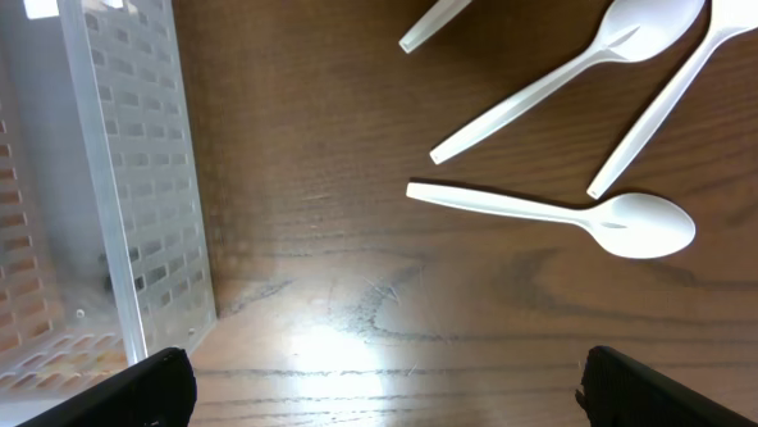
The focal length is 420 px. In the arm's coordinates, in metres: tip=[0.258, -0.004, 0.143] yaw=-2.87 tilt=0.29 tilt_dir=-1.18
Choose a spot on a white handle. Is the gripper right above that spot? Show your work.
White handle: at (459, 198)
Going straight down, the gripper lands at: (390, 251)
Error right in the image: about 0.039 m
Error up in the image: about 0.032 m
Image right, in the arm's axes = (cos(yaw), sin(yaw)) = (cos(-2.87), sin(-2.87)) = (-0.963, -0.268)
Image up, in the arm's axes = (-sin(yaw), cos(yaw)) = (0.268, -0.963)
Move = error right * image right + error up * image up = 0.039 * (-0.963, -0.268) + 0.032 * (0.268, -0.963) = (-0.029, -0.041) m
Target = tip + move = (0.258, -0.004) + (-0.029, -0.041) = (0.229, -0.045) m
Distance to move = sqrt((-0.029)^2 + (-0.041)^2) = 0.050 m
Lined up (within 0.02 m)? 0.050 >= 0.02, so no
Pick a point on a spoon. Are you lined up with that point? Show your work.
Spoon: at (642, 228)
Going straight down, the gripper lands at: (390, 251)
Error right in the image: about 0.145 m
Error up in the image: about 0.016 m
Image right, in the arm's axes = (cos(yaw), sin(yaw)) = (cos(-2.87), sin(-2.87)) = (-0.963, -0.268)
Image up, in the arm's axes = (-sin(yaw), cos(yaw)) = (0.268, -0.963)
Move = error right * image right + error up * image up = 0.145 * (-0.963, -0.268) + 0.016 * (0.268, -0.963) = (-0.135, -0.054) m
Target = tip + move = (0.258, -0.004) + (-0.135, -0.054) = (0.123, -0.058) m
Distance to move = sqrt((-0.135)^2 + (-0.054)^2) = 0.145 m
Lined up (within 0.02 m)? 0.145 >= 0.02, so no
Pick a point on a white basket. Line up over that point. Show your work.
White basket: at (95, 294)
Going straight down, the gripper lands at: (390, 251)
Error right in the image: about -0.189 m
Error up in the image: about -0.033 m
Image right, in the arm's axes = (cos(yaw), sin(yaw)) = (cos(-2.87), sin(-2.87)) = (-0.963, -0.268)
Image up, in the arm's axes = (-sin(yaw), cos(yaw)) = (0.268, -0.963)
Move = error right * image right + error up * image up = -0.189 * (-0.963, -0.268) + (-0.033) * (0.268, -0.963) = (0.173, 0.082) m
Target = tip + move = (0.258, -0.004) + (0.173, 0.082) = (0.431, 0.078) m
Distance to move = sqrt(0.173^2 + 0.082^2) = 0.191 m
Lined up already (within 0.02 m)? 0.191 >= 0.02, so no
